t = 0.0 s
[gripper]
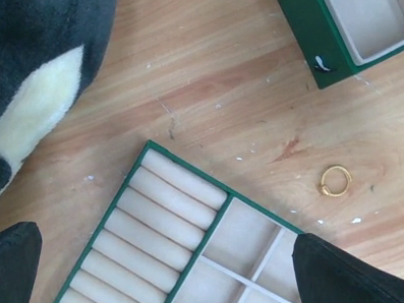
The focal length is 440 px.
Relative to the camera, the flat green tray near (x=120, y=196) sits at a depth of 29.3cm.
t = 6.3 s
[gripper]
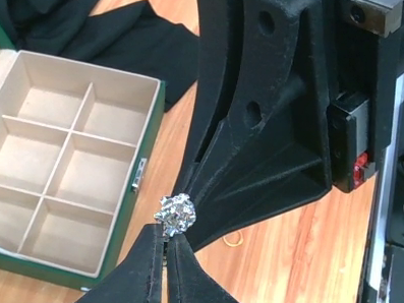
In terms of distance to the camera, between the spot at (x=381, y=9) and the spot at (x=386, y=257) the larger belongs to the spot at (x=386, y=257).
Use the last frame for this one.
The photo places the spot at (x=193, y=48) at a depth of 58.1cm.
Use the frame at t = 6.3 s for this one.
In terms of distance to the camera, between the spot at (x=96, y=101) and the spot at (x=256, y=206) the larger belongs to the spot at (x=96, y=101).
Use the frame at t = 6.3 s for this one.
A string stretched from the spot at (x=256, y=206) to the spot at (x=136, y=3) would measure 45.5cm.
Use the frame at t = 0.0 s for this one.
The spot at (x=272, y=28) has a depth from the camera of 32.2cm.
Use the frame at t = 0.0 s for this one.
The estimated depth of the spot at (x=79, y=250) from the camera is 31.0cm.
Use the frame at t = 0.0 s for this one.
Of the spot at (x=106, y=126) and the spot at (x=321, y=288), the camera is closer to the spot at (x=321, y=288).
